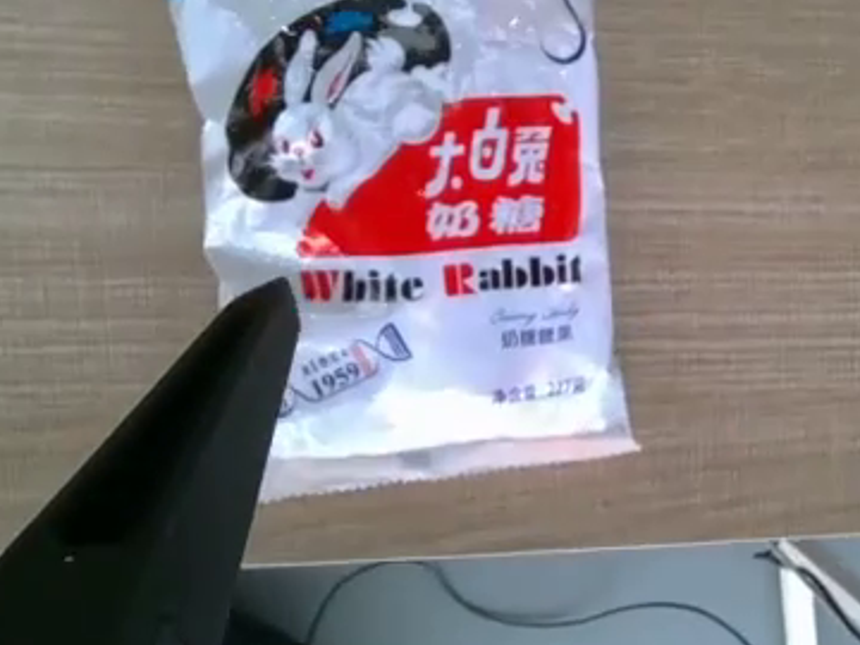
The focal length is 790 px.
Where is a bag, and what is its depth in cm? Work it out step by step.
Pixel: (388, 29)
Edges: (205, 205), (601, 180)
Apparent size = √((601 − 205)² + (205 − 180)²) = 397 px
Real size ≈ 12.4 cm
Distance = focal length × real size / apparent size = 790 × 12.4 / 397 = 24.7 cm
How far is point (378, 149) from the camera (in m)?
0.23
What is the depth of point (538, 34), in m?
0.24
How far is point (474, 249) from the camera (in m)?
0.24
